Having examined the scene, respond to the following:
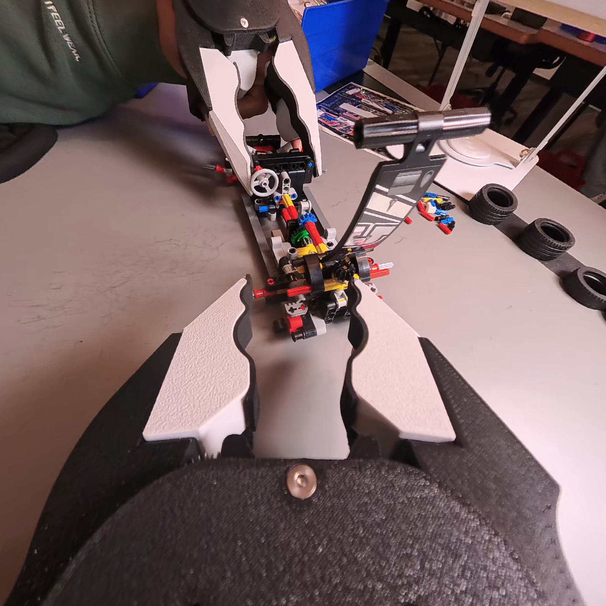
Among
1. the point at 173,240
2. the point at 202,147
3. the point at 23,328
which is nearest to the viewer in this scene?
the point at 23,328

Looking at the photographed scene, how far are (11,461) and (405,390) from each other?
0.651ft

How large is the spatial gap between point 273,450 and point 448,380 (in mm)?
115

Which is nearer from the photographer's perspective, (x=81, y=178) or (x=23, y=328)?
(x=23, y=328)

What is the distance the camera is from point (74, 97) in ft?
0.82

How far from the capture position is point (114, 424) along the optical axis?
0.206 ft

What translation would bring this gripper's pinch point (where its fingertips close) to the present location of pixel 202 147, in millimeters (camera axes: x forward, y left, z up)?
(149, 119, 169)

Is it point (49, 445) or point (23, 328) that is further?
point (23, 328)

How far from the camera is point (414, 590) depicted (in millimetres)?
38

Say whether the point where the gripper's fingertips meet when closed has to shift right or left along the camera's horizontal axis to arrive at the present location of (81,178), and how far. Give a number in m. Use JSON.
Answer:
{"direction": "left", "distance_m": 0.216}

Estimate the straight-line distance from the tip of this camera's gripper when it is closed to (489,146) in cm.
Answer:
41.0

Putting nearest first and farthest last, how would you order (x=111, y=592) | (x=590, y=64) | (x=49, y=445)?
(x=111, y=592) < (x=49, y=445) < (x=590, y=64)

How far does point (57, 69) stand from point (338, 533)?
1.251 ft

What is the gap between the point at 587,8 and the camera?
0.702 ft

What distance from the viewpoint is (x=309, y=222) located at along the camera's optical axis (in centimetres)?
19.5

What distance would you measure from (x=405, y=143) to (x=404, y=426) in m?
0.10

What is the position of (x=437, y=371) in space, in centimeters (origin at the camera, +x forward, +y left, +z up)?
(7.8, -4.1, -2.1)

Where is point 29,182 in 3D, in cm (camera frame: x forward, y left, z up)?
(23.7, 25.5, 11.2)

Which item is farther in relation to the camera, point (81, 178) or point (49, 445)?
point (81, 178)

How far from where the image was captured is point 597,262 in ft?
0.92

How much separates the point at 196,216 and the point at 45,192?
0.446 feet

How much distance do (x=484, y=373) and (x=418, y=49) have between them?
4.59 meters

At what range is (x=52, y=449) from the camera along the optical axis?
5.38 inches

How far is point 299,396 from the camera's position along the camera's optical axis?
16.7 centimetres

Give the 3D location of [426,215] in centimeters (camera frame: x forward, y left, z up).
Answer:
(28.1, -13.6, 9.7)

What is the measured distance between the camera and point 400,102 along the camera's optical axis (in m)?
0.45

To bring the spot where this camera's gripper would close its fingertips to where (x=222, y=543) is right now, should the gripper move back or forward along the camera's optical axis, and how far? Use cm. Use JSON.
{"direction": "back", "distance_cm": 11.1}
